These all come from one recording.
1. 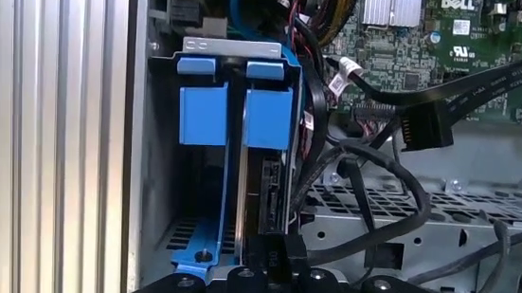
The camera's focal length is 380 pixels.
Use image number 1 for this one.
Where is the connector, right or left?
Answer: Right
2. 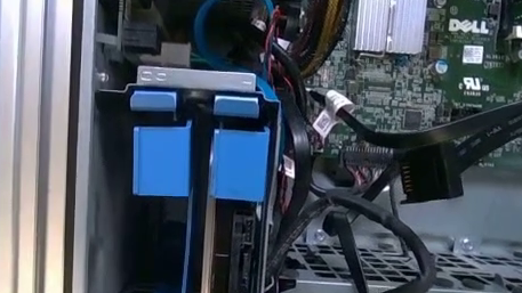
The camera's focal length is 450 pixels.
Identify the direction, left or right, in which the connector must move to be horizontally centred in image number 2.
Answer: Left
